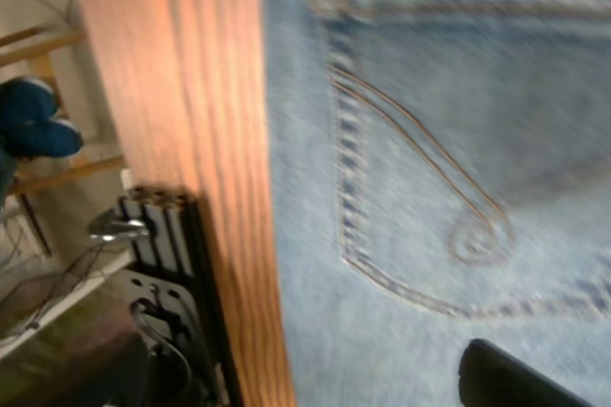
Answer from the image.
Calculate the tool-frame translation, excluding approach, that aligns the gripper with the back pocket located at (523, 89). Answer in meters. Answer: It's 0.084 meters to the right and 0.045 meters up.
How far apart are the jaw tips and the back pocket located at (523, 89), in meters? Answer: My estimate: 0.132 meters.
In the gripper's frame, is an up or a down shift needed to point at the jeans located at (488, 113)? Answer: In gripper coordinates, pointing straight at the jeans located at (488, 113) requires the gripper to move up.
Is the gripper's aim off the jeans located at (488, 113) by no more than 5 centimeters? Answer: No
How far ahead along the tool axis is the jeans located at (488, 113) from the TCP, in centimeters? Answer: 9.7 centimeters or so.
